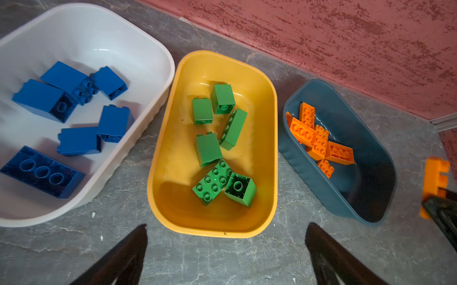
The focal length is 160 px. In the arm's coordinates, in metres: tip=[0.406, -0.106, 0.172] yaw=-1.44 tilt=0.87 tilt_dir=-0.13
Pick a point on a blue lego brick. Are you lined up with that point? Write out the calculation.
Blue lego brick: at (43, 175)
Spot straight below the gripper: (195, 219)
Offset right in the image ~ -0.181 m
Offset up in the image ~ 0.047 m
Image right, in the arm's axes = (cos(yaw), sin(yaw)) = (cos(-1.44), sin(-1.44)) = (0.130, -0.991)
Image up, in the arm's axes = (-sin(yaw), cos(yaw)) = (0.991, 0.130)
Move = offset right * image right + offset up * image up = -0.181 * (0.130, -0.991) + 0.047 * (0.991, 0.130) = (0.023, 0.185) m
Target = tip + move = (0.406, -0.106) + (0.023, 0.185) = (0.429, 0.079) m
Length of the move = sqrt(0.023**2 + 0.185**2) = 0.186 m
Lined up (within 0.02 m)? 0.186 >= 0.02, so no
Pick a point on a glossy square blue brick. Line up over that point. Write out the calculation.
Glossy square blue brick: at (80, 140)
Spot straight below the gripper: (195, 219)
Offset right in the image ~ -0.154 m
Offset up in the image ~ 0.091 m
Image right, in the arm's axes = (cos(yaw), sin(yaw)) = (cos(-1.44), sin(-1.44)) = (0.130, -0.991)
Image up, in the arm's axes = (-sin(yaw), cos(yaw)) = (0.991, 0.130)
Move = offset right * image right + offset up * image up = -0.154 * (0.130, -0.991) + 0.091 * (0.991, 0.130) = (0.070, 0.164) m
Target = tip + move = (0.406, -0.106) + (0.070, 0.164) = (0.476, 0.058) m
Length of the move = sqrt(0.070**2 + 0.164**2) = 0.178 m
Lined up already (within 0.02 m)? 0.178 >= 0.02, so no
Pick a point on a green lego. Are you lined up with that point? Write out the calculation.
Green lego: at (230, 135)
Spot straight below the gripper: (195, 219)
Offset right in the image ~ 0.047 m
Offset up in the image ~ 0.115 m
Image right, in the arm's axes = (cos(yaw), sin(yaw)) = (cos(-1.44), sin(-1.44)) = (0.130, -0.991)
Image up, in the arm's axes = (-sin(yaw), cos(yaw)) = (0.991, 0.130)
Move = offset right * image right + offset up * image up = 0.047 * (0.130, -0.991) + 0.115 * (0.991, 0.130) = (0.120, -0.032) m
Target = tip + move = (0.406, -0.106) + (0.120, -0.032) = (0.526, -0.138) m
Length of the move = sqrt(0.120**2 + (-0.032)**2) = 0.124 m
Lined up (within 0.02 m)? 0.124 >= 0.02, so no
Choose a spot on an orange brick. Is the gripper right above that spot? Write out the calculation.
Orange brick: at (338, 153)
Spot straight below the gripper: (195, 219)
Offset right in the image ~ 0.289 m
Offset up in the image ~ 0.110 m
Image right, in the arm's axes = (cos(yaw), sin(yaw)) = (cos(-1.44), sin(-1.44)) = (0.130, -0.991)
Image up, in the arm's axes = (-sin(yaw), cos(yaw)) = (0.991, 0.130)
Move = offset right * image right + offset up * image up = 0.289 * (0.130, -0.991) + 0.110 * (0.991, 0.130) = (0.147, -0.272) m
Target = tip + move = (0.406, -0.106) + (0.147, -0.272) = (0.553, -0.378) m
Length of the move = sqrt(0.147**2 + (-0.272)**2) = 0.309 m
Lined up (within 0.02 m)? 0.309 >= 0.02, so no
